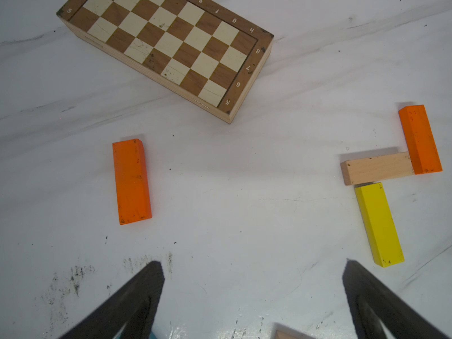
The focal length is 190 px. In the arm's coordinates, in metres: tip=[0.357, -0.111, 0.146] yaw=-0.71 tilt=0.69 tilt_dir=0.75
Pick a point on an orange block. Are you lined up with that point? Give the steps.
Orange block: at (129, 158)
Going straight down, the gripper lands at: (244, 236)
Gap right in the image ≈ -0.133 m
Gap up in the image ≈ 0.085 m
Image right, in the arm's axes = (cos(yaw), sin(yaw)) = (cos(-0.71), sin(-0.71)) = (0.758, -0.652)
Image up, in the arm's axes = (-sin(yaw), cos(yaw)) = (0.652, 0.758)
Move = gap right × image right + gap up × image up = -0.133 × (0.758, -0.652) + 0.085 × (0.652, 0.758) = (-0.045, 0.151) m
New position = tip + move = (0.357, -0.111) + (-0.045, 0.151) = (0.312, 0.040) m
Length of the move = √((-0.045)² + 0.151²) = 0.158 m
Lined up (within 0.02 m)? 0.158 ≥ 0.02, so no
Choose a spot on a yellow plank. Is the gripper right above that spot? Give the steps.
Yellow plank: at (385, 246)
Going straight down, the gripper lands at: (244, 236)
Gap right in the image ≈ 0.165 m
Gap up in the image ≈ -0.011 m
Image right, in the arm's axes = (cos(yaw), sin(yaw)) = (cos(-0.71), sin(-0.71)) = (0.758, -0.652)
Image up, in the arm's axes = (-sin(yaw), cos(yaw)) = (0.652, 0.758)
Move = gap right × image right + gap up × image up = 0.165 × (0.758, -0.652) + (-0.011) × (0.652, 0.758) = (0.118, -0.116) m
New position = tip + move = (0.357, -0.111) + (0.118, -0.116) = (0.475, -0.227) m
Length of the move = √(0.118² + (-0.116)²) = 0.165 m
Lined up (within 0.02 m)? 0.165 ≥ 0.02, so no
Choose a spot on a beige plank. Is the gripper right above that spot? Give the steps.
Beige plank: at (376, 168)
Going straight down, the gripper lands at: (244, 236)
Gap right in the image ≈ 0.166 m
Gap up in the image ≈ 0.075 m
Image right, in the arm's axes = (cos(yaw), sin(yaw)) = (cos(-0.71), sin(-0.71)) = (0.758, -0.652)
Image up, in the arm's axes = (-sin(yaw), cos(yaw)) = (0.652, 0.758)
Move = gap right × image right + gap up × image up = 0.166 × (0.758, -0.652) + 0.075 × (0.652, 0.758) = (0.175, -0.051) m
New position = tip + move = (0.357, -0.111) + (0.175, -0.051) = (0.532, -0.162) m
Length of the move = √(0.175² + (-0.051)²) = 0.182 m
Lined up (within 0.02 m)? 0.182 ≥ 0.02, so no
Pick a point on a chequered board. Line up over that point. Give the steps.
Chequered board: at (165, 33)
Going straight down, the gripper lands at: (244, 236)
Gap right in the image ≈ -0.100 m
Gap up in the image ≈ 0.229 m
Image right, in the arm's axes = (cos(yaw), sin(yaw)) = (cos(-0.71), sin(-0.71)) = (0.758, -0.652)
Image up, in the arm's axes = (-sin(yaw), cos(yaw)) = (0.652, 0.758)
Move = gap right × image right + gap up × image up = -0.100 × (0.758, -0.652) + 0.229 × (0.652, 0.758) = (0.074, 0.239) m
New position = tip + move = (0.357, -0.111) + (0.074, 0.239) = (0.431, 0.128) m
Length of the move = √(0.074² + 0.239²) = 0.250 m
Lined up before the move (within 0.02 m)? 0.250 ≥ 0.02, so no
